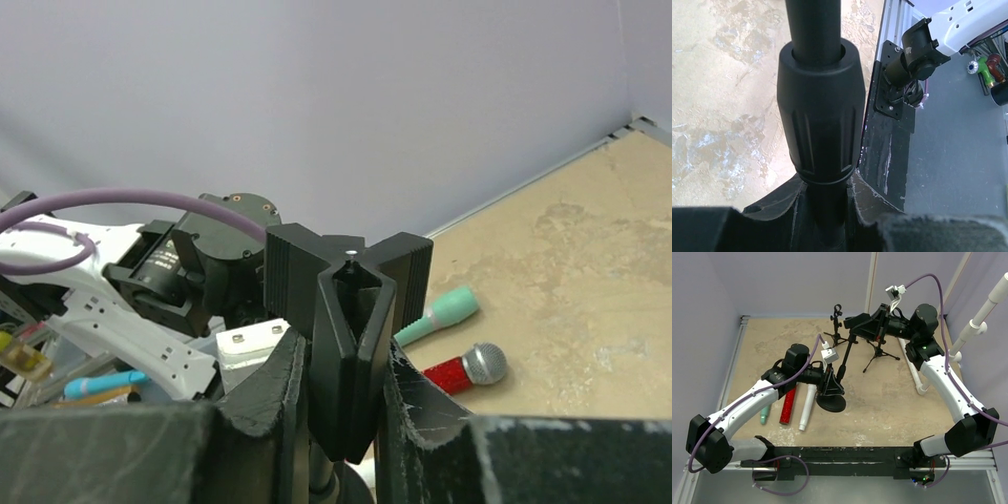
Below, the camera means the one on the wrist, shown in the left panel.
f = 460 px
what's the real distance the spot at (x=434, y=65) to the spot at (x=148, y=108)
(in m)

around 0.450 metres

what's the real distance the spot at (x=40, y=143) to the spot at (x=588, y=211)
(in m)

around 0.849 metres

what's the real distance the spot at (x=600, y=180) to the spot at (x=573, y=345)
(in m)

around 0.313 metres

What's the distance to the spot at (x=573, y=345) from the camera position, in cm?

around 54.0 centimetres

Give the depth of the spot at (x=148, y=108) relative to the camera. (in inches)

around 27.9 inches

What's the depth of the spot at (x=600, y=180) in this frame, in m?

around 0.708 metres

